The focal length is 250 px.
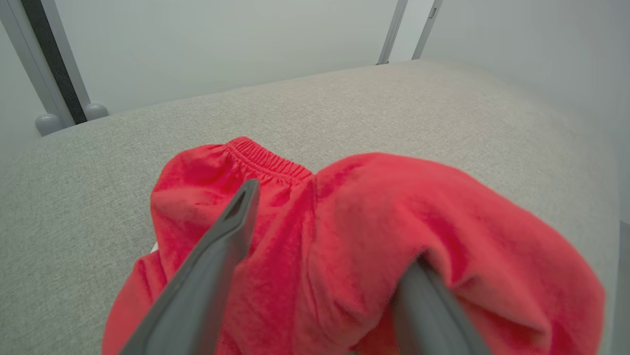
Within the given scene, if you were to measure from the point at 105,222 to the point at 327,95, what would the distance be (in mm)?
308

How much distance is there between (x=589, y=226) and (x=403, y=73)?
16.09 inches

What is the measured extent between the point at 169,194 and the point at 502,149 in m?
0.390

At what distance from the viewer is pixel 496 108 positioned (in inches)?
17.81

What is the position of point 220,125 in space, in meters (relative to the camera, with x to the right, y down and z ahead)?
(-0.107, -0.059, 0.281)

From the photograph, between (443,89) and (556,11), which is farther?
(556,11)

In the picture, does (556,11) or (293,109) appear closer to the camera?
(293,109)

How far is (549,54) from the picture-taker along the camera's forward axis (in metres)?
0.700

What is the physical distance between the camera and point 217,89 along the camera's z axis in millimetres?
657

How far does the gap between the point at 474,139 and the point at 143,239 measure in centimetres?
38.4

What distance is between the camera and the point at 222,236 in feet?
0.249

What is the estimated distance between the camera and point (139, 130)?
0.864 ft

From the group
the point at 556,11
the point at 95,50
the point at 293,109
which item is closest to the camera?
the point at 293,109

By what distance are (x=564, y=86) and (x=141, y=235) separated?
104.4cm

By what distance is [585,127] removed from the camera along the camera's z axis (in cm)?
50.2

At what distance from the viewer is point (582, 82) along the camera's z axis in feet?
2.198

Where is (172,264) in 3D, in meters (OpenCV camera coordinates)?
(-0.072, 0.044, 0.125)

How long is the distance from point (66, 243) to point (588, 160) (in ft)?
2.139

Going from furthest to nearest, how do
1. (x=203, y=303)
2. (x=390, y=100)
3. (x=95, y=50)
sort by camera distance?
(x=95, y=50), (x=390, y=100), (x=203, y=303)

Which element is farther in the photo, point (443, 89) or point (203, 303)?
point (443, 89)

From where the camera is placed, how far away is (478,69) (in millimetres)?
719

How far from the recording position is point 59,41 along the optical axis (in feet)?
1.297

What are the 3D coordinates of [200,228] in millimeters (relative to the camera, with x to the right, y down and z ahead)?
(-59, 26, 129)
